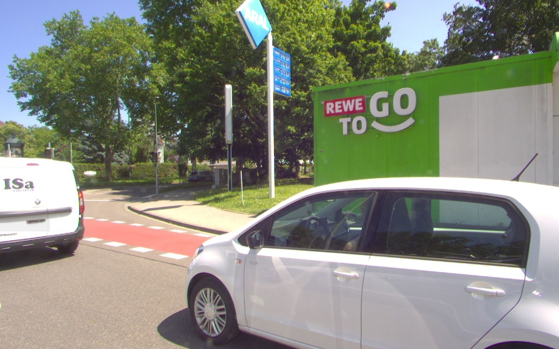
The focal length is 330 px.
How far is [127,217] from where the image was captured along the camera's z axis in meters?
12.0

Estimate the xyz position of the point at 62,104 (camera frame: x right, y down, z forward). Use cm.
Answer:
(-2232, -699, 3571)

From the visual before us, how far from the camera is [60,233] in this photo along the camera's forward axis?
242 inches

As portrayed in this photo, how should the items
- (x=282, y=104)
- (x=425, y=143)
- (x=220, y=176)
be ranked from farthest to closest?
(x=220, y=176)
(x=282, y=104)
(x=425, y=143)

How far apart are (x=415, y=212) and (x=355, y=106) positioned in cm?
708

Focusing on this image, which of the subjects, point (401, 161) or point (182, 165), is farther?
point (182, 165)

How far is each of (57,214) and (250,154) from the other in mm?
23995

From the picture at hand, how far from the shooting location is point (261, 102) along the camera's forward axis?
665 inches

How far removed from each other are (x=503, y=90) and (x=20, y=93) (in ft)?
140

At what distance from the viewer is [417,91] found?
844cm

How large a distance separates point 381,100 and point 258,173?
69.1ft

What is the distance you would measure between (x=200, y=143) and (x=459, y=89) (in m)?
17.9

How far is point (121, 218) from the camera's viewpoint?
38.1 feet

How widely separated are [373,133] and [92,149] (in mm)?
59303

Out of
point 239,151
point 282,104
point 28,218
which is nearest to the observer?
point 28,218

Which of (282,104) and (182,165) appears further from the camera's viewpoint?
(182,165)

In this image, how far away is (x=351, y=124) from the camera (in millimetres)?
9526

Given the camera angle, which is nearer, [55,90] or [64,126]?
[55,90]

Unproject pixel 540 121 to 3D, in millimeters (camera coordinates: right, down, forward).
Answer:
(5696, -1108, 7017)

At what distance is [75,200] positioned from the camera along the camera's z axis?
6.40 metres

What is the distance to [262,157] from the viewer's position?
2973 centimetres

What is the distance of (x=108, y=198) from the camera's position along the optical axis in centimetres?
2138

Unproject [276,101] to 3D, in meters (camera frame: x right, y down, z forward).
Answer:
(-0.15, -3.44, 16.35)
